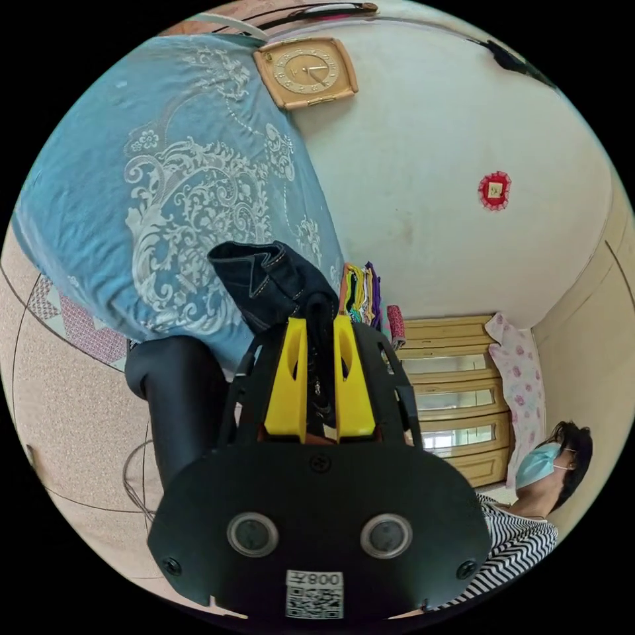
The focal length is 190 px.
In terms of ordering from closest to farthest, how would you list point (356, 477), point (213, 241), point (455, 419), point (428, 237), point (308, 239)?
point (356, 477) → point (213, 241) → point (308, 239) → point (428, 237) → point (455, 419)

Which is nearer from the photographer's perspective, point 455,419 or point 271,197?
point 271,197

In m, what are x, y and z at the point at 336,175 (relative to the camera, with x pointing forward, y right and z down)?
(0.958, 0.106, -0.939)

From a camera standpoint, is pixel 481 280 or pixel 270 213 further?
pixel 481 280

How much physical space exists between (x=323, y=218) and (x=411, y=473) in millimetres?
1243

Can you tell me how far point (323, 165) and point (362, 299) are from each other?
0.94 m

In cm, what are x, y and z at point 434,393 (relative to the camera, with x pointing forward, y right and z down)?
(183.5, 133.1, 80.1)

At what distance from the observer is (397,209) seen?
3.591 ft

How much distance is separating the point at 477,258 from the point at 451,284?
1.333 feet

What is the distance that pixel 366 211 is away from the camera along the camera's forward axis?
1.16 meters

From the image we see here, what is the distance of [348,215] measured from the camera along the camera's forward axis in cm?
119.9

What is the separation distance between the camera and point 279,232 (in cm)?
61.1

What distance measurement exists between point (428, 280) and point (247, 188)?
1763 mm

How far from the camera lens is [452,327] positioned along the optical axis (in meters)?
2.03

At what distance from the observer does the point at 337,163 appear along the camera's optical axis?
0.89 meters

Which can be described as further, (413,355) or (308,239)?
(413,355)

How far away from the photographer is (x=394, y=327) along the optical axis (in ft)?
5.57

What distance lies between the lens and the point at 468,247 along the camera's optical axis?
120.4 cm

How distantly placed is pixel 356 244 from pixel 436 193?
73.2 centimetres

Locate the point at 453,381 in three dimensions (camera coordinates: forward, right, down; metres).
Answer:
(1.810, 1.586, 0.677)

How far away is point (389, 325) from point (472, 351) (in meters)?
1.25

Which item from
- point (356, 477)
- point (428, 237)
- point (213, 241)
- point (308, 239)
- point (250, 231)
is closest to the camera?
point (356, 477)

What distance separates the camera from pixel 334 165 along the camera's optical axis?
2.949ft
